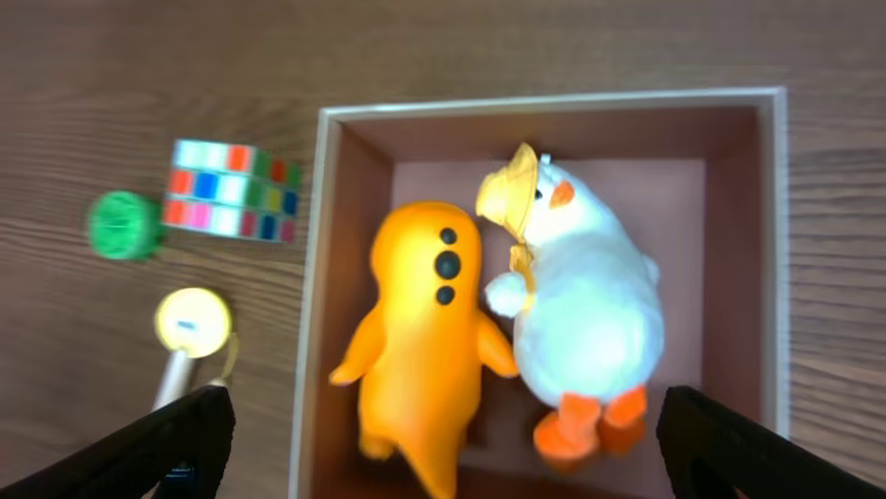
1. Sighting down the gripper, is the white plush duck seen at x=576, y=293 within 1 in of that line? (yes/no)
No
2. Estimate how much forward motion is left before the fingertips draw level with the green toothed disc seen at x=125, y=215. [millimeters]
240
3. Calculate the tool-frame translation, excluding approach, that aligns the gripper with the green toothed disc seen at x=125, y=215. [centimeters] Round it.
left: 24 and down: 5
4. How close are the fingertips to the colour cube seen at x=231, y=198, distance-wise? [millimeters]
222
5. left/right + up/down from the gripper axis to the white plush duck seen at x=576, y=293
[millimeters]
right: 61 and down: 31
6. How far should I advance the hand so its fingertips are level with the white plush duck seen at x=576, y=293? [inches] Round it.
4
